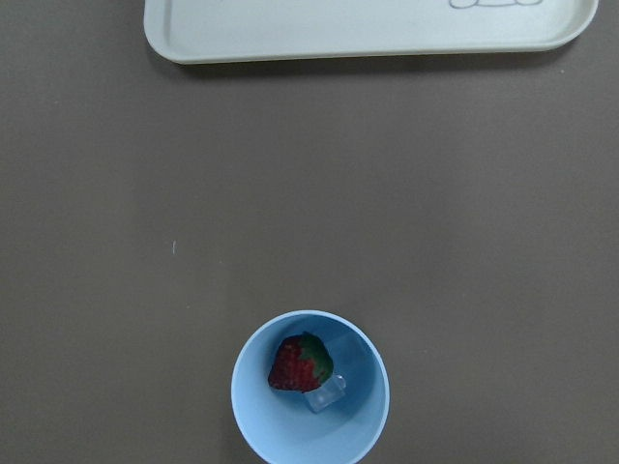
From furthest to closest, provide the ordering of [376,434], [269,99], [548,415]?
[269,99] > [548,415] > [376,434]

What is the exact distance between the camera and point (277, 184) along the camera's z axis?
313mm

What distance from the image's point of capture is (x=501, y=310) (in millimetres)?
281

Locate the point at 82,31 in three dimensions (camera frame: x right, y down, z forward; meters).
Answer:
(-0.180, -0.157, 0.351)

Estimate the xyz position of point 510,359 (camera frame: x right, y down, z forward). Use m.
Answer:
(0.124, 0.080, 0.277)

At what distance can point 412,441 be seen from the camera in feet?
0.92

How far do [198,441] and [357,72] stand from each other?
27.6 cm

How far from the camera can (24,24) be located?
0.36 metres

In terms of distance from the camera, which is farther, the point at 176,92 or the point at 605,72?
the point at 176,92

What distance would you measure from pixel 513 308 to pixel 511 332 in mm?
14

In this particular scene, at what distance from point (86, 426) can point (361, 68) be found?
1.051 ft

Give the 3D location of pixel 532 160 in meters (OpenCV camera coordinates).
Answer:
(0.142, -0.045, 0.286)

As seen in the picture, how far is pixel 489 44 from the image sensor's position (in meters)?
0.29

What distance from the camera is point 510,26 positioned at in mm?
294

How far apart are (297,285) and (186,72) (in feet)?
0.59

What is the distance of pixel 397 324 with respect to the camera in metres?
0.29

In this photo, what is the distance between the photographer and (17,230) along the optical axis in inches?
13.54

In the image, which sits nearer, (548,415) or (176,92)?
(548,415)

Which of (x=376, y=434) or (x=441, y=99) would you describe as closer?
(x=376, y=434)

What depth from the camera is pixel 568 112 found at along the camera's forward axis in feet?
0.94

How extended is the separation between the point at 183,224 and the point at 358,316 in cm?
14.0

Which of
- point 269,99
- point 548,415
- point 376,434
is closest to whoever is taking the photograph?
point 376,434

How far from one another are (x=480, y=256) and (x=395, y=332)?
0.07m
